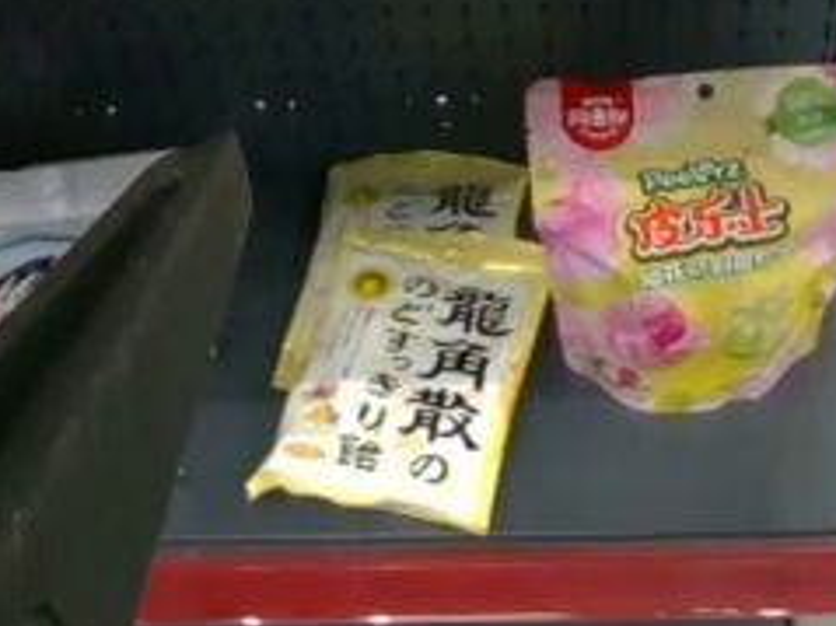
[request] Is the yellow packet at (407, 393) narrow enough to fit between gripper fingers that open to 5.5 cm? Reply YES or NO.
[reply] NO.
[request] Across the image, toward the yellow packet at (407, 393), which way does the yellow pack at (704, 173) need to go? Left or right?
[reply] Left.
[request] In the photo, compared with the yellow pack at (704, 173), is the yellow packet at (407, 393) down or up?
[reply] Down.
